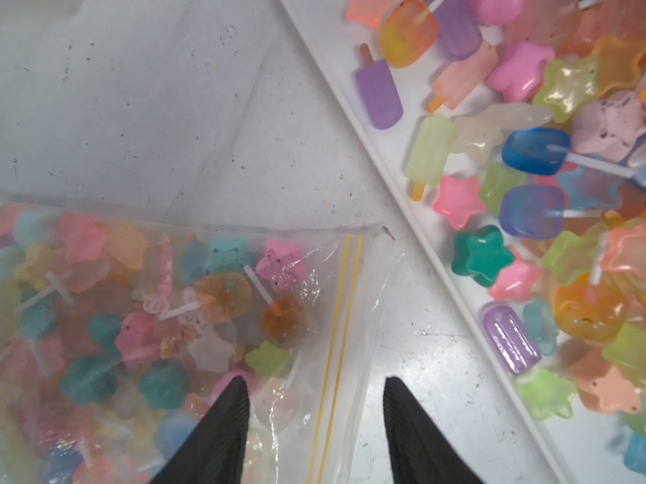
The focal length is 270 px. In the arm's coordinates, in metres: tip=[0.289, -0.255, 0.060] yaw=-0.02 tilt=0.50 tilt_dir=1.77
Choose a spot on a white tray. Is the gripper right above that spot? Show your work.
White tray: pixel (574, 441)
Spot straight below the gripper: (330, 349)
Error right in the picture ≈ 0.109 m
Error up in the picture ≈ -0.035 m
Picture right, in the arm's axes = (cos(yaw), sin(yaw)) = (cos(-0.02), sin(-0.02)) = (1.000, -0.020)
Picture up, in the arm's axes = (-sin(yaw), cos(yaw)) = (0.020, 1.000)
Move = error right * picture right + error up * picture up = 0.109 * (1.000, -0.020) + (-0.035) * (0.020, 1.000) = (0.108, -0.037) m
New position = tip + move = (0.289, -0.255) + (0.108, -0.037) = (0.397, -0.292) m
Distance to move = sqrt(0.108^2 + (-0.037)^2) = 0.114 m
Lined up (within 0.02 m)? 0.114 >= 0.02, so no
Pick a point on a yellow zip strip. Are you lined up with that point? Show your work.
Yellow zip strip: pixel (324, 466)
Spot straight below the gripper: (330, 349)
Error right in the picture ≈ -0.004 m
Error up in the picture ≈ -0.058 m
Picture right, in the arm's axes = (cos(yaw), sin(yaw)) = (cos(-0.02), sin(-0.02)) = (1.000, -0.020)
Picture up, in the arm's axes = (-sin(yaw), cos(yaw)) = (0.020, 1.000)
Move = error right * picture right + error up * picture up = -0.004 * (1.000, -0.020) + (-0.058) * (0.020, 1.000) = (-0.005, -0.058) m
New position = tip + move = (0.289, -0.255) + (-0.005, -0.058) = (0.284, -0.313) m
Distance to move = sqrt((-0.005)^2 + (-0.058)^2) = 0.058 m
Lined up (within 0.02 m)? 0.058 >= 0.02, so no
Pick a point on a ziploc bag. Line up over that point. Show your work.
Ziploc bag: pixel (125, 315)
Spot straight below the gripper: (330, 349)
Error right in the picture ≈ -0.097 m
Error up in the picture ≈ 0.017 m
Picture right, in the arm's axes = (cos(yaw), sin(yaw)) = (cos(-0.02), sin(-0.02)) = (1.000, -0.020)
Picture up, in the arm's axes = (-sin(yaw), cos(yaw)) = (0.020, 1.000)
Move = error right * picture right + error up * picture up = -0.097 * (1.000, -0.020) + 0.017 * (0.020, 1.000) = (-0.097, 0.019) m
New position = tip + move = (0.289, -0.255) + (-0.097, 0.019) = (0.192, -0.236) m
Distance to move = sqrt((-0.097)^2 + 0.019^2) = 0.099 m
Lined up before the move (within 0.02 m)? 0.099 >= 0.02, so no
